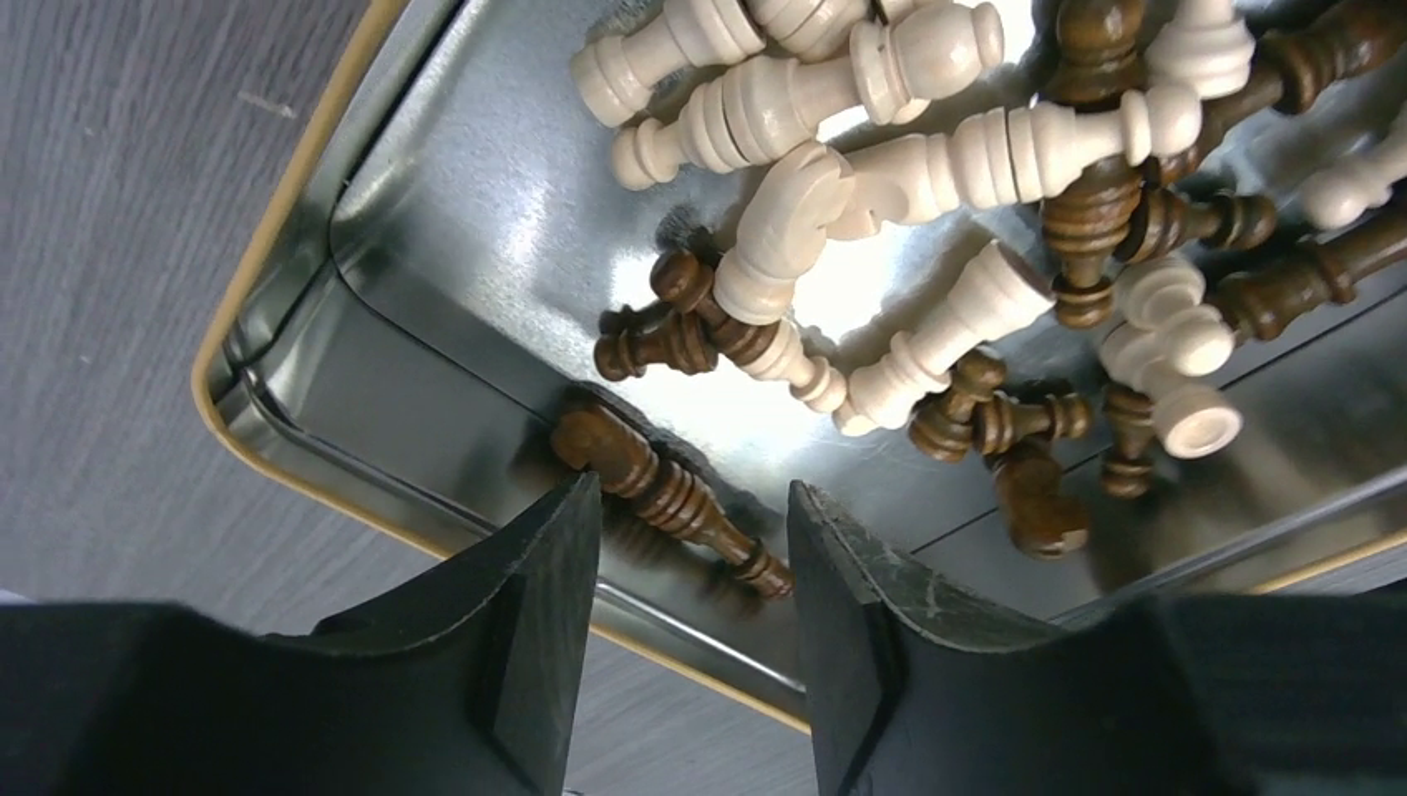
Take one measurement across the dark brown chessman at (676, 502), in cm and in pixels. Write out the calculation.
Physical size: about 1.7 cm
Endpoints: (658, 528), (696, 476)
Size in pixels = sqrt((696 - 658)^2 + (528 - 476)^2) = 64 px
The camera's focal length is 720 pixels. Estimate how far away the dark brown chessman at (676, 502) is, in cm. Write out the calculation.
Depth = focal length * physical size / size in pixels = 720 * 1.7 / 64 = 19.1 cm
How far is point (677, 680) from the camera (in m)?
0.290
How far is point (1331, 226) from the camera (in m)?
0.133
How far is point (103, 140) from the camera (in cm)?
14.9
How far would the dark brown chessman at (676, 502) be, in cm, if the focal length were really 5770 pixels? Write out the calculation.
Depth = focal length * physical size / size in pixels = 5770 * 1.7 / 64 = 153.3 cm
